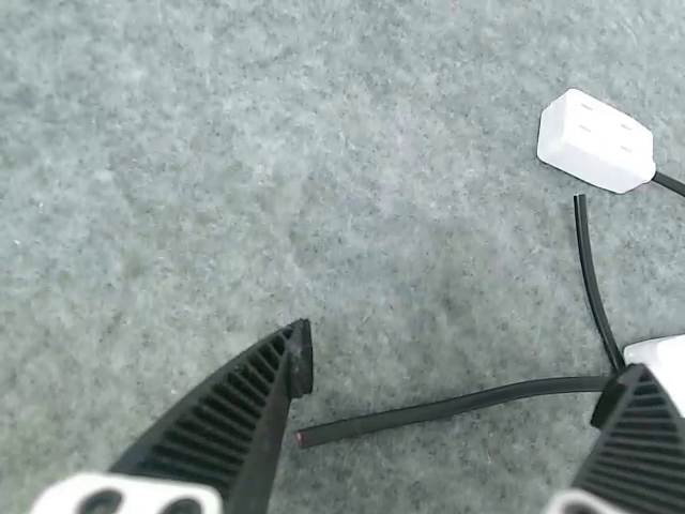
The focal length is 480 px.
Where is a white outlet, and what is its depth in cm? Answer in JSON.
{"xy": [595, 140], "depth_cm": 20.6}
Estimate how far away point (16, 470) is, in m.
0.12
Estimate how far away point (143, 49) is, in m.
0.17
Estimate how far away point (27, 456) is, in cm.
12.6
